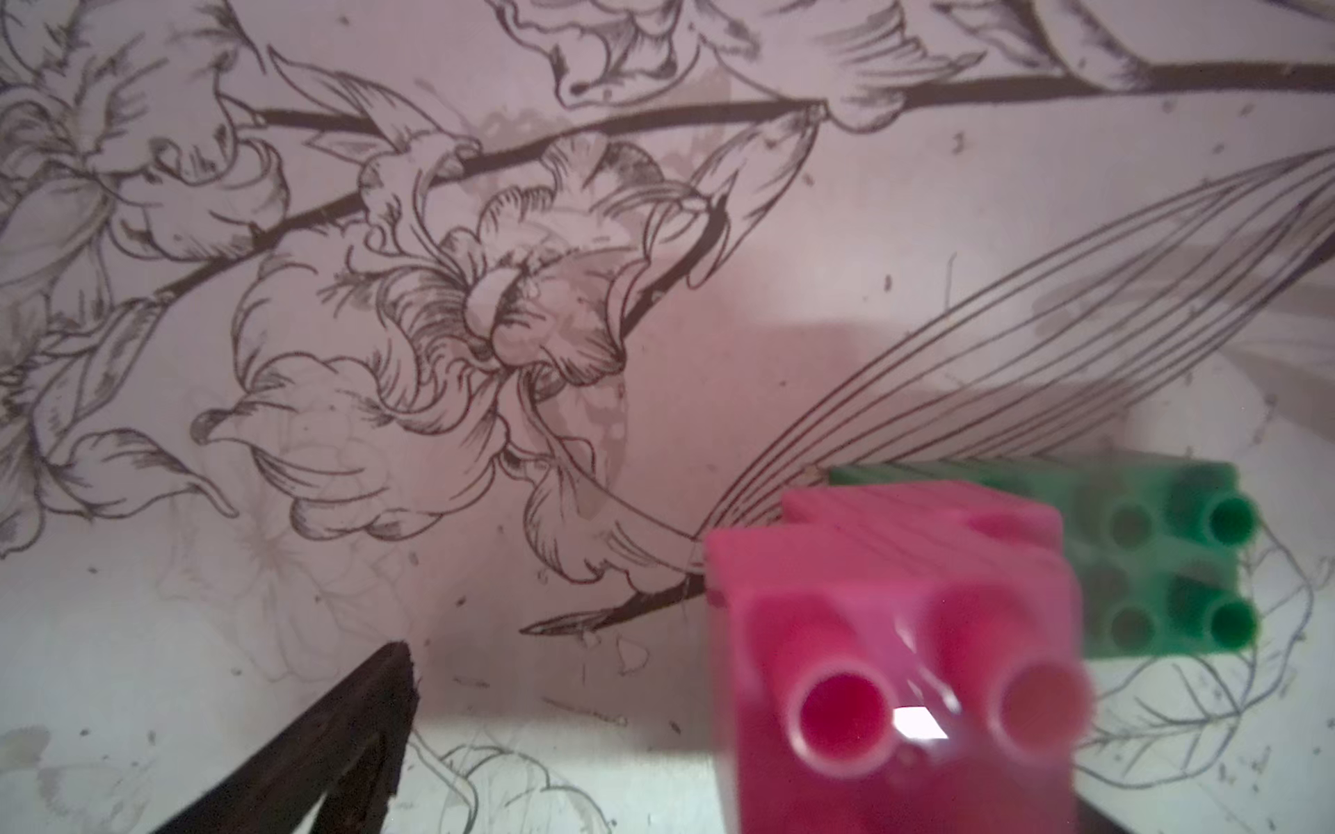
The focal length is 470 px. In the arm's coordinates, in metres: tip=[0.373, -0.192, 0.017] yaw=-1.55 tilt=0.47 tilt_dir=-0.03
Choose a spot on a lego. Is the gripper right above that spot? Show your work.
Lego: pixel (901, 684)
Going straight down, the gripper lands at: (645, 656)
Offset right in the picture ≈ 0.024 m
Offset up in the picture ≈ 0.026 m (as if seen from straight overhead; perspective puts the point's pixel below the landing spot)
Picture right, in the arm's axes = (cos(yaw), sin(yaw)) = (cos(-1.55), sin(-1.55)) = (0.021, -1.000)
Picture up, in the arm's axes = (-sin(yaw), cos(yaw)) = (1.000, 0.021)
Move = offset right * picture right + offset up * picture up = 0.024 * (0.021, -1.000) + 0.026 * (1.000, 0.021) = (0.027, -0.023) m
Target = tip + move = (0.373, -0.192) + (0.027, -0.023) = (0.400, -0.215) m
Distance to move = sqrt(0.027^2 + (-0.023)^2) = 0.035 m
Lined up (within 0.02 m)? 0.035 >= 0.02, so no
